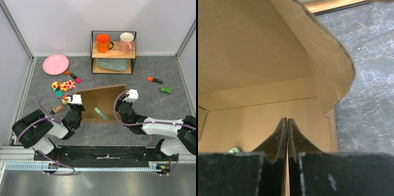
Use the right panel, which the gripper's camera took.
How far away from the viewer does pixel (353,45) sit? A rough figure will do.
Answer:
Pixel (353,45) sits about 12 in away.
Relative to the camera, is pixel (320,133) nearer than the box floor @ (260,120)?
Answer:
Yes
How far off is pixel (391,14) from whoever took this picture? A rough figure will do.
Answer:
Estimated at 12 in.
